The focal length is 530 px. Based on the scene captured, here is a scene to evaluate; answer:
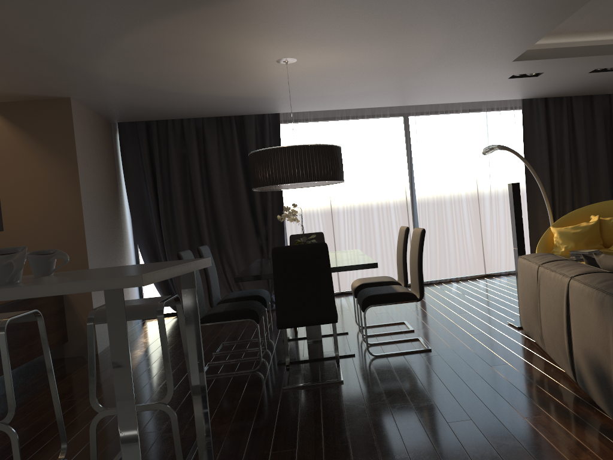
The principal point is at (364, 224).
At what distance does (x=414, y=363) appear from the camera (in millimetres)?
3864

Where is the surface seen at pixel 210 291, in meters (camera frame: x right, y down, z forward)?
(-1.37, 0.59, 4.67)

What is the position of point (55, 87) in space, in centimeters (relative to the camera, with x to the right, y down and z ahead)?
(-276, -123, 471)

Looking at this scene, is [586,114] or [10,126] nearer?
[10,126]

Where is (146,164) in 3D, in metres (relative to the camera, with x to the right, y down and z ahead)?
(-2.76, -0.76, 6.68)

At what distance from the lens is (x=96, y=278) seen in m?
1.78

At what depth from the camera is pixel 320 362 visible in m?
4.13

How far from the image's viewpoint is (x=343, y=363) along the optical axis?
4019mm

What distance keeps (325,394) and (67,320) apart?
3.16 metres

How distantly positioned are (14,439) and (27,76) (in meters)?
3.16

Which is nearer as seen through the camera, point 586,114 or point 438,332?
point 438,332

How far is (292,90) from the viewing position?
561cm

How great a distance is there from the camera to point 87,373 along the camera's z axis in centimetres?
445

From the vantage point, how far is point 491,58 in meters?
5.09

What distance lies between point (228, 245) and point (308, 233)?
1645mm

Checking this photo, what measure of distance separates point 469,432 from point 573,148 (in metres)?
6.11

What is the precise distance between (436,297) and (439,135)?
2.51 metres

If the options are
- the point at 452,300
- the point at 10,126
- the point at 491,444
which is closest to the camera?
the point at 491,444

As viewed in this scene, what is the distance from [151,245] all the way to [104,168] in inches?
49.9

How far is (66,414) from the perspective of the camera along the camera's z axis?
11.3 feet

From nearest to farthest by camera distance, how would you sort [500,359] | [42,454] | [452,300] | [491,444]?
1. [491,444]
2. [42,454]
3. [500,359]
4. [452,300]

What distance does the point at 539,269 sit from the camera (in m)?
3.66

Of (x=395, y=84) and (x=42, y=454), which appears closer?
(x=42, y=454)
